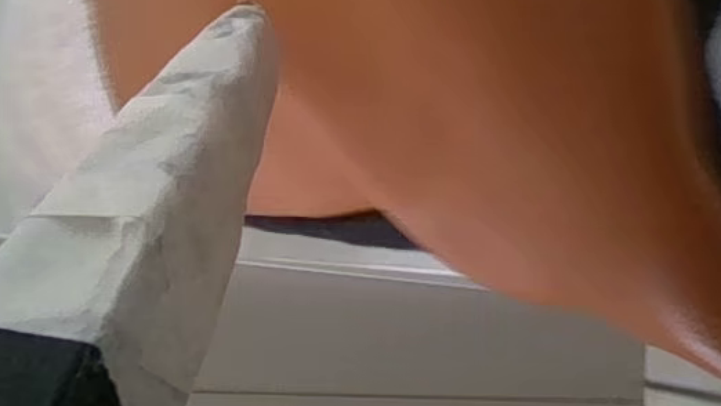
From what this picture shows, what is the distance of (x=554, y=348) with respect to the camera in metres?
0.756

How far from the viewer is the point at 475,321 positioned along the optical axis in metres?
0.725

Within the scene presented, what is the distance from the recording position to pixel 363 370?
686 mm

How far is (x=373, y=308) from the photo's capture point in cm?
68.8

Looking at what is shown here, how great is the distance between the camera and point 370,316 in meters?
0.687

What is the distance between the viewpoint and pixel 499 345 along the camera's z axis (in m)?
0.735

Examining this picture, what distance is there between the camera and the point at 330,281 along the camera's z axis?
673 mm

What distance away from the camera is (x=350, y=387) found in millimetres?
681
